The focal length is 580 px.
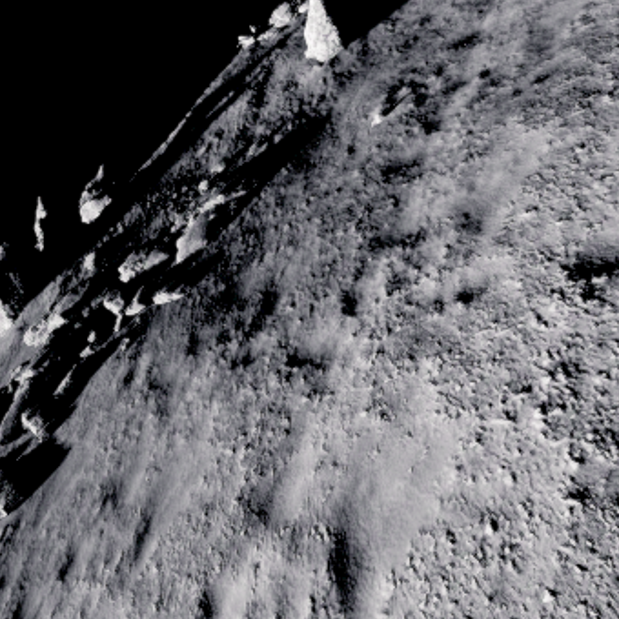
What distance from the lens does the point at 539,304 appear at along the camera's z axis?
194 inches

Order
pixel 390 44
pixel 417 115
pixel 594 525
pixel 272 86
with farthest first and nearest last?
pixel 272 86
pixel 390 44
pixel 417 115
pixel 594 525

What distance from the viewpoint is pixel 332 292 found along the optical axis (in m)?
8.52

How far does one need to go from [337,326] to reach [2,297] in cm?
1825

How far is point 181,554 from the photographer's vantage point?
672 cm

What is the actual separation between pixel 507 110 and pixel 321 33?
35.6 feet

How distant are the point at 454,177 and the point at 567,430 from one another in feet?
16.3

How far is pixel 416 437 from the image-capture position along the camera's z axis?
197 inches

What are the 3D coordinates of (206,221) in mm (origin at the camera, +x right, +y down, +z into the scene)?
(-2591, -2207, 14614)

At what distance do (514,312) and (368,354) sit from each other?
6.41ft

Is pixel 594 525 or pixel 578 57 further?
pixel 578 57

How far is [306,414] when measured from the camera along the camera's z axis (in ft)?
22.4

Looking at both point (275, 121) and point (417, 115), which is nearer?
point (417, 115)

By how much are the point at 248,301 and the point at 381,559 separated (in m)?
6.85

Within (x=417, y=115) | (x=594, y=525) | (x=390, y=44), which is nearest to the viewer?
(x=594, y=525)

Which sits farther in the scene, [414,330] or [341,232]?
[341,232]

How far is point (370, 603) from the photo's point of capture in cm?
414

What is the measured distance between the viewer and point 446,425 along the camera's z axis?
15.8 ft

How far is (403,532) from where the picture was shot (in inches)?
171

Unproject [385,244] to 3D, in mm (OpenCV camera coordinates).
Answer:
(1080, -924, 8403)

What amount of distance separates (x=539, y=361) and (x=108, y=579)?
6241 millimetres

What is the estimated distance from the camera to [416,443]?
496 centimetres

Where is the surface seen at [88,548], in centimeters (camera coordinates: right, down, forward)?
(-331, 358, 861)
